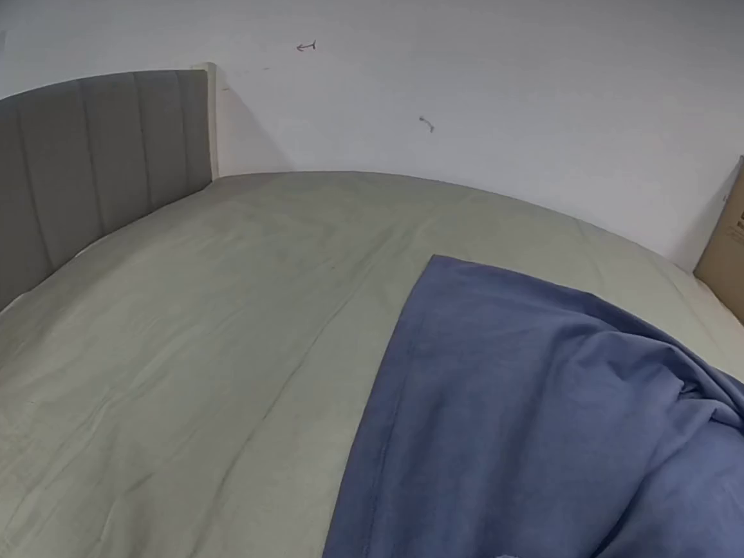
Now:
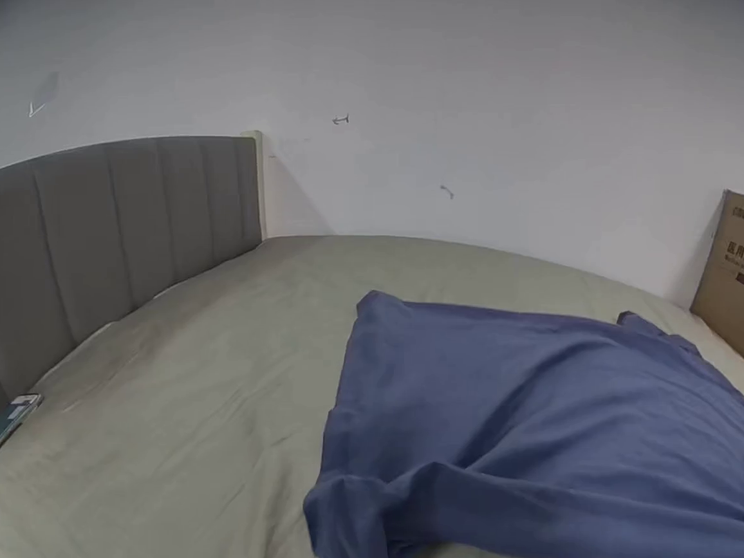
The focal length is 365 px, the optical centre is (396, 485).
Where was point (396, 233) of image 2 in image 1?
[365, 169]
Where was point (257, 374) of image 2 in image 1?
[141, 361]
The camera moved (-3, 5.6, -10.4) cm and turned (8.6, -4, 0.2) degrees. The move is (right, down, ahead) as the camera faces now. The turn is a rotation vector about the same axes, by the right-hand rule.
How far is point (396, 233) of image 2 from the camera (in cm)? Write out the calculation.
Same point in image 1: (365, 169)
Lens distortion: too large to triangulate
Depth ≈ 97.4 cm
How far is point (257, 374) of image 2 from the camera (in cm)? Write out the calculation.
Same point in image 1: (141, 361)
Lens distortion: too large to triangulate
Depth ≈ 34.7 cm
